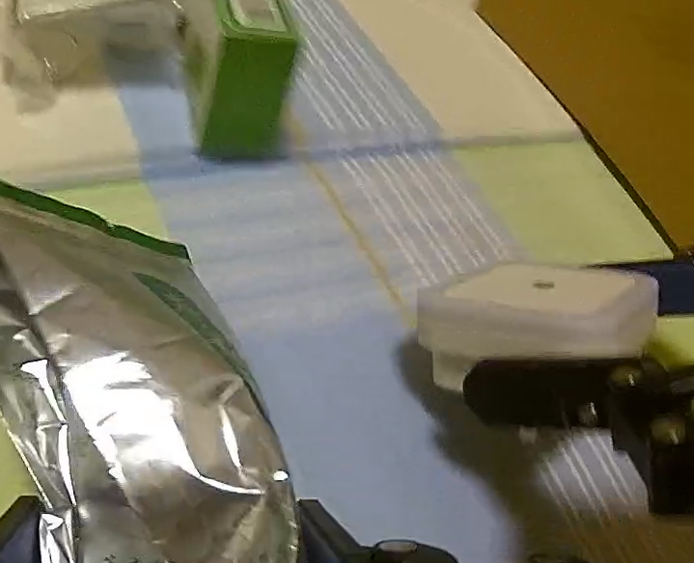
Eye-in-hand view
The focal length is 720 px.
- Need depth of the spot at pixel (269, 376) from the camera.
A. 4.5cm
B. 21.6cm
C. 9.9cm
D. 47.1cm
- B.
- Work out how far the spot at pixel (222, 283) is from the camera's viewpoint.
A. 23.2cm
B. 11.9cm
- A.
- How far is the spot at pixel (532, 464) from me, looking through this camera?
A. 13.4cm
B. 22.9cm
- B.
